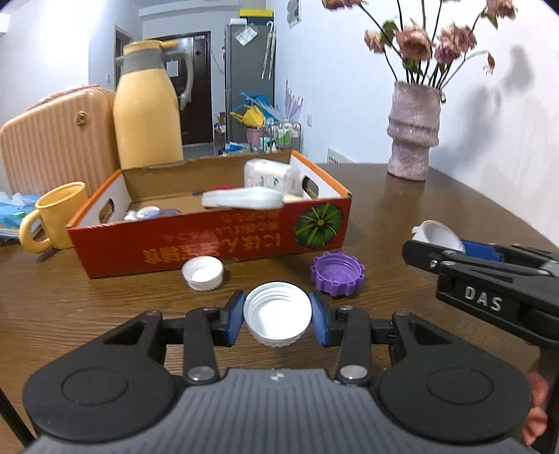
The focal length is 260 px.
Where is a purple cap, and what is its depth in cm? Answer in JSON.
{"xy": [336, 273], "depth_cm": 26.0}
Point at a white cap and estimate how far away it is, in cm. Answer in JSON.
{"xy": [276, 311], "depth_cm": 14.2}
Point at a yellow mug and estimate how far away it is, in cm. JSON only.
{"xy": [57, 207], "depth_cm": 27.3}
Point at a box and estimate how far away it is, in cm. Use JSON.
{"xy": [111, 246], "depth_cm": 24.0}
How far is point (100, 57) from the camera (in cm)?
187.3
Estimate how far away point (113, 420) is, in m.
0.04
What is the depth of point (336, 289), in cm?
23.7
